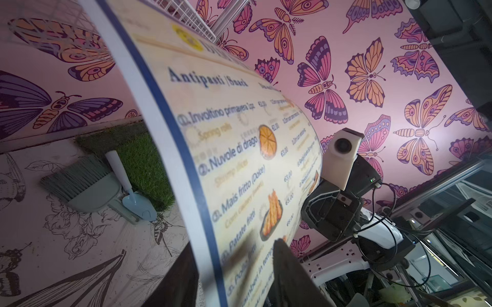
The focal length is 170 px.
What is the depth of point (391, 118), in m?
0.680
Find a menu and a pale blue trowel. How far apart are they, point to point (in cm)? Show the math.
Menu: at (236, 141), depth ≈ 8.0 cm
Pale blue trowel: at (137, 204), depth ≈ 44.4 cm
Gap in the image plane ≈ 29.0 cm
Depth gap = 44.4 - 8.0 = 36.4 cm
Straight-line distance = sqrt(gap in the image plane^2 + depth gap^2) = sqrt(29.0^2 + 36.4^2) = 46.5 cm
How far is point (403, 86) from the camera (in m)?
0.647
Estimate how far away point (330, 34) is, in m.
0.630
